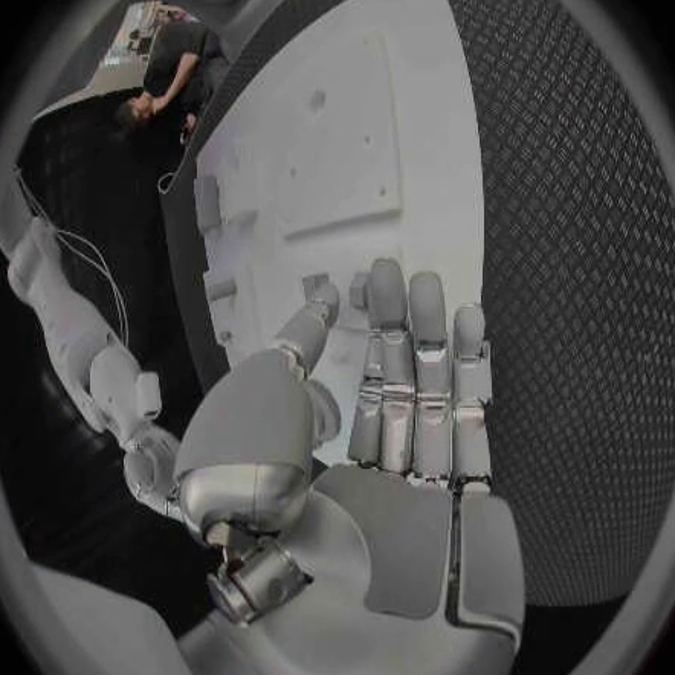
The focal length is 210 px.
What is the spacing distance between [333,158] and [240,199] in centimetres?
12.2

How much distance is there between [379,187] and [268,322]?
0.166 m

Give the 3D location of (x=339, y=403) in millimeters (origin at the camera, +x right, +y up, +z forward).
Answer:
(2, -52, 198)

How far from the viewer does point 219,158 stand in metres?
0.224

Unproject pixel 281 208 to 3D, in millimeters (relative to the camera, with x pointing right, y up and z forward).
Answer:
(-51, 95, 174)

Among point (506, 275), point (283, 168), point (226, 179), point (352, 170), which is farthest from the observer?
point (226, 179)

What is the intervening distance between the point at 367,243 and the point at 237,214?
0.155m

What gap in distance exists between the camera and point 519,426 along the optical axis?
0.108 m

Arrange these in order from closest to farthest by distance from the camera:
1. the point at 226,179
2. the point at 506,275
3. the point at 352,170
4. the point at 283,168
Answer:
the point at 506,275, the point at 352,170, the point at 283,168, the point at 226,179

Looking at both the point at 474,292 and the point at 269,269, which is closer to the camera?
the point at 474,292

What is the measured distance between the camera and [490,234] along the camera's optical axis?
3.75 inches

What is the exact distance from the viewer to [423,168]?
0.104 m

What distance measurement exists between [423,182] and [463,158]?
2.7 centimetres

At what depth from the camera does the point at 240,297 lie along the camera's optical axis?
0.239m

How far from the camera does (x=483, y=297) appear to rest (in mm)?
108

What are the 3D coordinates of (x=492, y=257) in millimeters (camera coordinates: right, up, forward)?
(90, 39, 98)

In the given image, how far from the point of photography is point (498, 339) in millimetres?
108

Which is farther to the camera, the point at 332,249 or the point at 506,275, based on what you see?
the point at 332,249

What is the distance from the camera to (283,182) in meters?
0.165

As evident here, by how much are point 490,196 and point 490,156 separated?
2.0 cm

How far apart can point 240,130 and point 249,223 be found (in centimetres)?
9.7

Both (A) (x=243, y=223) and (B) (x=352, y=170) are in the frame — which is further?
(A) (x=243, y=223)

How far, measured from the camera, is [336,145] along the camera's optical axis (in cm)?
12.7
